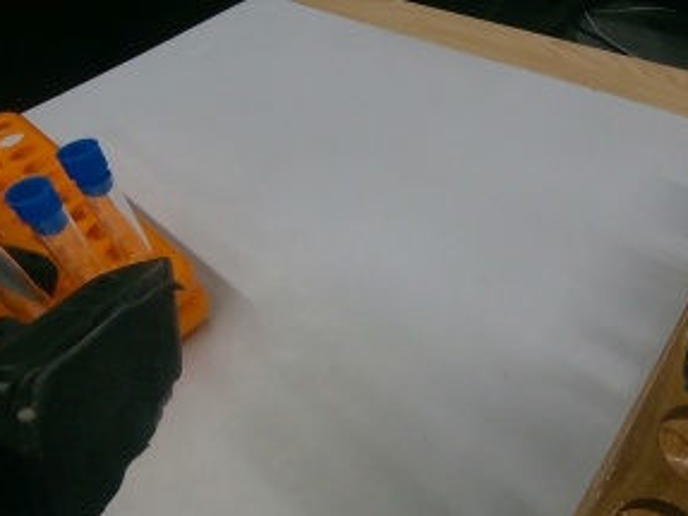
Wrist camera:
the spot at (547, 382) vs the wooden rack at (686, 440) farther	the spot at (547, 382)
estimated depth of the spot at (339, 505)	22 cm
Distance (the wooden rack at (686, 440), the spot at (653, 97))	36 cm
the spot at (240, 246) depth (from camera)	33 cm
